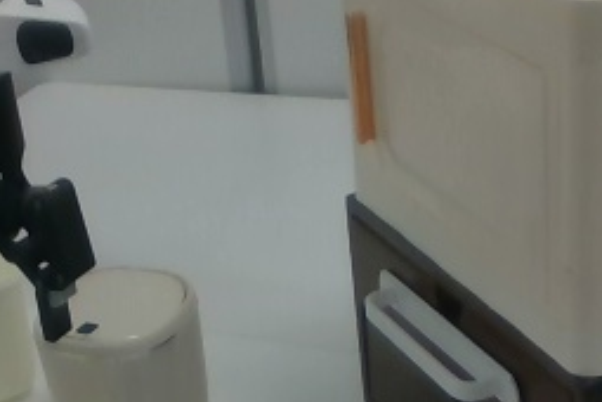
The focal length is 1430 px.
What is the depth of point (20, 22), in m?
0.807
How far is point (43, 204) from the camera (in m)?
0.838
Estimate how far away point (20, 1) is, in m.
0.821
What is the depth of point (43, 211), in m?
0.841
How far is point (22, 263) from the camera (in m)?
0.873
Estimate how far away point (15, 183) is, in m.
0.858
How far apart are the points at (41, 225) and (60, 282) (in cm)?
3.7
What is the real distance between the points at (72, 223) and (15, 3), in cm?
13.0
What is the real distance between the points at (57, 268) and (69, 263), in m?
0.008
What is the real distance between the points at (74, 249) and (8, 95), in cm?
9.9
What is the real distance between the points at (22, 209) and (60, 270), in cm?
4.9
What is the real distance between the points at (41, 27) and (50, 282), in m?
0.152
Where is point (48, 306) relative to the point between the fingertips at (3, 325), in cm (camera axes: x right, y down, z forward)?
3.4, -0.9, -4.4
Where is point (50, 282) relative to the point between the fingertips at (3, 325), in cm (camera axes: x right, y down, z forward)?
3.7, -2.3, -5.7
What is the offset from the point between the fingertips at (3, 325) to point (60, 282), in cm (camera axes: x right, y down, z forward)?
4.4, -2.2, -6.6
